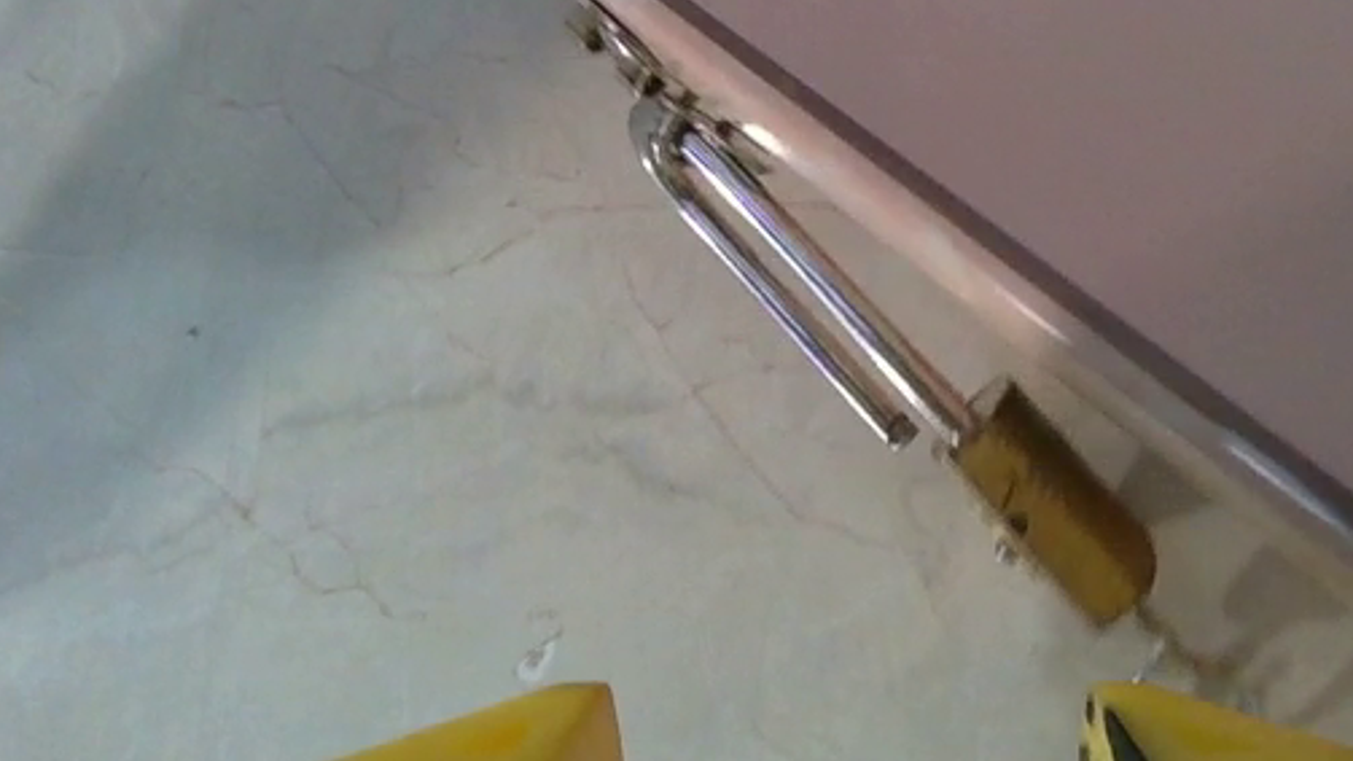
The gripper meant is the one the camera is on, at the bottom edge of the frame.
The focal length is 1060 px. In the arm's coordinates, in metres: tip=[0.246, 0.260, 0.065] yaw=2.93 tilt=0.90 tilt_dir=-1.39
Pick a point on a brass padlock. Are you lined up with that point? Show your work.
Brass padlock: at (1055, 498)
Going straight down, the gripper lands at: (1026, 733)
Offset right in the picture ≈ 0.014 m
Offset up in the picture ≈ 0.025 m
Picture right, in the arm's axes = (cos(yaw), sin(yaw)) = (cos(2.93), sin(2.93)) = (-0.978, 0.210)
Picture up, in the arm's axes = (-sin(yaw), cos(yaw)) = (-0.210, -0.978)
Move = offset right × picture right + offset up × picture up = 0.014 × (-0.978, 0.210) + 0.025 × (-0.210, -0.978) = (-0.019, -0.022) m
Goal = tip + move = (0.246, 0.260) + (-0.019, -0.022) = (0.227, 0.238) m
Distance to move = √((-0.019)² + (-0.022)²) = 0.029 m
Lined up (within 0.02 m)? 0.029 ≥ 0.02, so no
